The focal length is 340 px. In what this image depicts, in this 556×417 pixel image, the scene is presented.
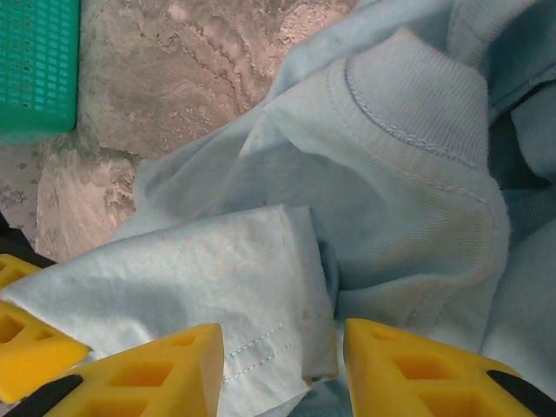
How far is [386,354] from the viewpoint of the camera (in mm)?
71

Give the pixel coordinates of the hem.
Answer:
(256,347)

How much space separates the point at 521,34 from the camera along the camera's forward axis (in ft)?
0.335

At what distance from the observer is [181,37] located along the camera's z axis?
29.0 cm

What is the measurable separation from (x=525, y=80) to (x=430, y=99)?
44mm

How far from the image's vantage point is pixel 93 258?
14.0 cm

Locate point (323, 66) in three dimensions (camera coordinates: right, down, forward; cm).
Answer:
(1.8, -5.8, 13.7)

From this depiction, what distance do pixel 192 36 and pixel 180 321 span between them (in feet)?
0.788

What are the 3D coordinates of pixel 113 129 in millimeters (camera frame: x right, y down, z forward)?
(-187, -89, 379)

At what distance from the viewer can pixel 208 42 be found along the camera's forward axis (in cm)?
26.4

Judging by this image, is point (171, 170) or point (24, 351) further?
point (171, 170)

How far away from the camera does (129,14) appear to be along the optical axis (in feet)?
1.170

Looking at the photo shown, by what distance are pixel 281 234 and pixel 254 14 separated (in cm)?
18.3

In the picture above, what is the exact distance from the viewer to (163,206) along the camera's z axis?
25.7 cm

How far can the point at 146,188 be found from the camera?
292 mm

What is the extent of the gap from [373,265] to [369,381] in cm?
4.7

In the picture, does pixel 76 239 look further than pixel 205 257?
Yes

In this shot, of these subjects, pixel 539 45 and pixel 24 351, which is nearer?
pixel 539 45
